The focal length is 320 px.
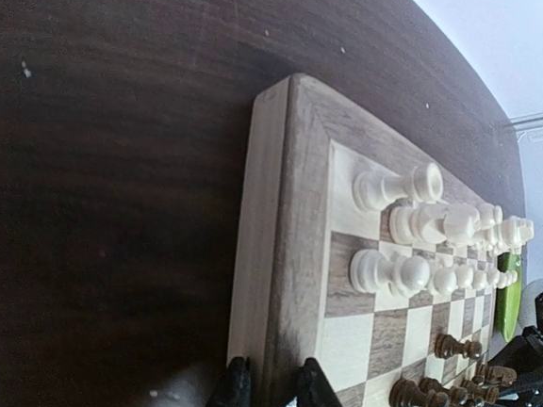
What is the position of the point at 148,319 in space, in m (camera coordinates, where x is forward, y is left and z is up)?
(0.090, 0.039, -0.036)

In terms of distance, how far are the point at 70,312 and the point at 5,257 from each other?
0.081ft

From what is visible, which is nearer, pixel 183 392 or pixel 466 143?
pixel 183 392

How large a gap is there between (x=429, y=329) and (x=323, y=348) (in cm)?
9.1

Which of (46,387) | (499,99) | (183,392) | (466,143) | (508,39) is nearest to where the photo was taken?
(46,387)

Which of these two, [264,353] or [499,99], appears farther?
[499,99]

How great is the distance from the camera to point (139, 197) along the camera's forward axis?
93 millimetres

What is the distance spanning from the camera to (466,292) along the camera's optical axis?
19.6 centimetres

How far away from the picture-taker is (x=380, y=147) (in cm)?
12.9

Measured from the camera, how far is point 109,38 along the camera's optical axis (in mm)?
88

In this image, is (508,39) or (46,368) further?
(508,39)

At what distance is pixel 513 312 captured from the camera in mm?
400

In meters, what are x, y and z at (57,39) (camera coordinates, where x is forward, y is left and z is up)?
(0.077, 0.068, 0.053)

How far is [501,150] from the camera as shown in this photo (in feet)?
1.446

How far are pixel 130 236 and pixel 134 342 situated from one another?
34 mm

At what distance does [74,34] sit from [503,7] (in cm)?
43.2

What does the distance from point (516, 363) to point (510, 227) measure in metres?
0.205

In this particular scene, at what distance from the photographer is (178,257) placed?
99mm

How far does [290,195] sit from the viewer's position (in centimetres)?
9.6

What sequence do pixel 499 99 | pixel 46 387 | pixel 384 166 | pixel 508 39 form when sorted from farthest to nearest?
pixel 499 99 → pixel 508 39 → pixel 384 166 → pixel 46 387

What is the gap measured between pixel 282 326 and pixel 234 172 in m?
0.057

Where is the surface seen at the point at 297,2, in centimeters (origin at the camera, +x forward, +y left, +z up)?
(14.7, -1.4, 10.8)

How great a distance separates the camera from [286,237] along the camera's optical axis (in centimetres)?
9.3
